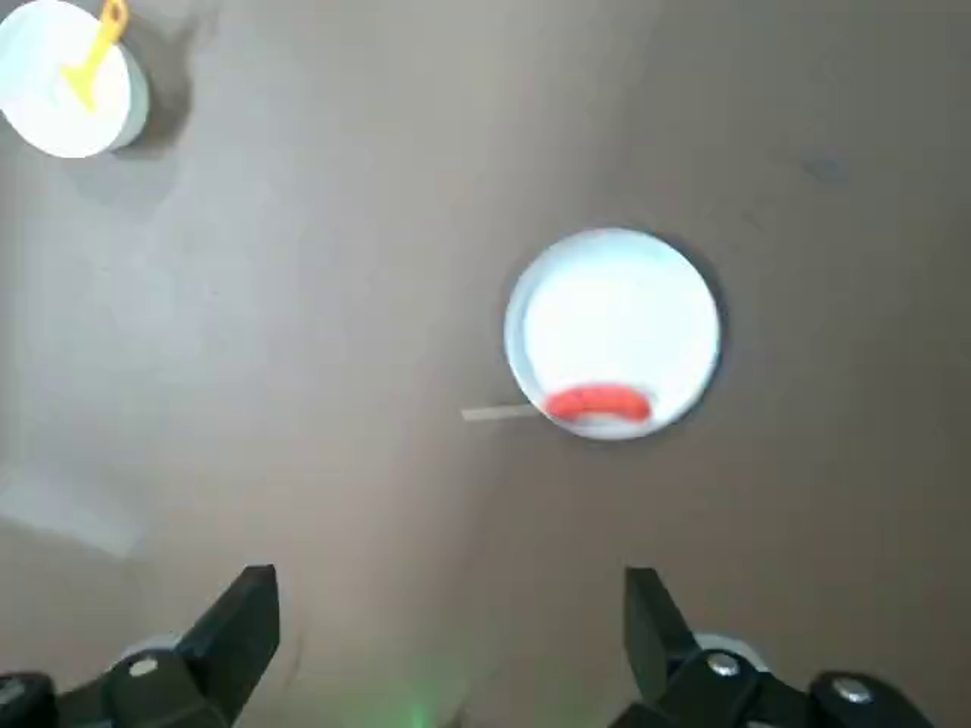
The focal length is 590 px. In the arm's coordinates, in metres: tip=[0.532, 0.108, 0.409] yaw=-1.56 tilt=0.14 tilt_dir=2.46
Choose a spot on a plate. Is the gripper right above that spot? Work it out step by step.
Plate: pixel (612, 313)
Where the gripper would land: (517, 332)
Offset right in the image ~ 0.085 m
Offset up in the image ~ 0.016 m
Image right, in the arm's axes = (cos(yaw), sin(yaw)) = (cos(-1.56), sin(-1.56)) = (0.011, -1.000)
Image up, in the arm's axes = (-sin(yaw), cos(yaw)) = (1.000, 0.011)
Move = offset right * image right + offset up * image up = 0.085 * (0.011, -1.000) + 0.016 * (1.000, 0.011) = (0.017, -0.085) m
Goal = tip + move = (0.532, 0.108) + (0.017, -0.085) = (0.549, 0.023) m
Length of the move = sqrt(0.017**2 + (-0.085)**2) = 0.087 m
Lined up (within 0.02 m)? 0.087 >= 0.02, so no
